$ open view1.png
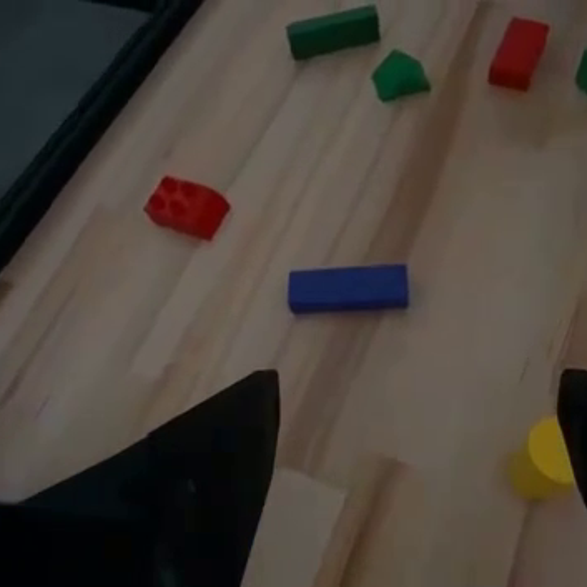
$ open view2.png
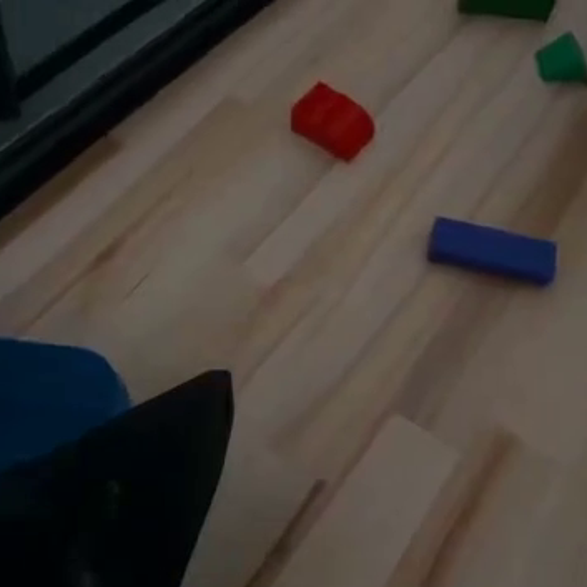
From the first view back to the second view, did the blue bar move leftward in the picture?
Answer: No.
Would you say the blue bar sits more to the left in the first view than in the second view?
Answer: Yes.
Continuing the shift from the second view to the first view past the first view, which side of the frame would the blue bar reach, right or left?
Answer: Left.
